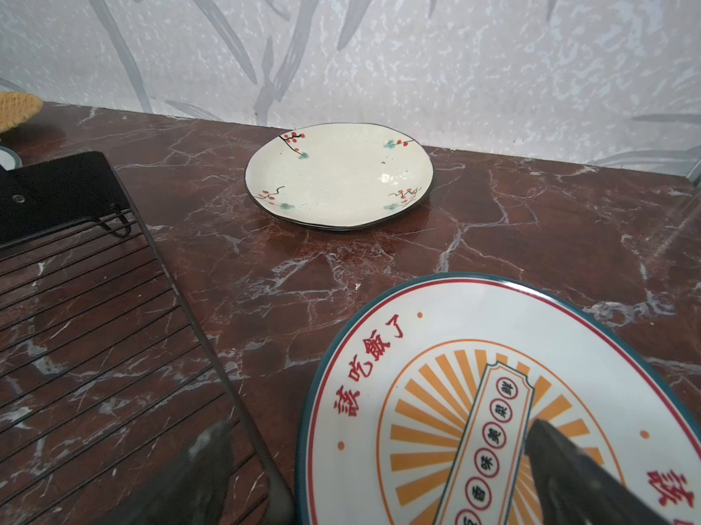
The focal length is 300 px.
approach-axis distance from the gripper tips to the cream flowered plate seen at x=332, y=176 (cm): 27.1
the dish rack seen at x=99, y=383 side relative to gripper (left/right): left
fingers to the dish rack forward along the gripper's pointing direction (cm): 6.9
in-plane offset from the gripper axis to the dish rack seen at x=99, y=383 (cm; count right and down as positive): -17.4, 5.6
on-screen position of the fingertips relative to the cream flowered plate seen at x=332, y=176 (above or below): below
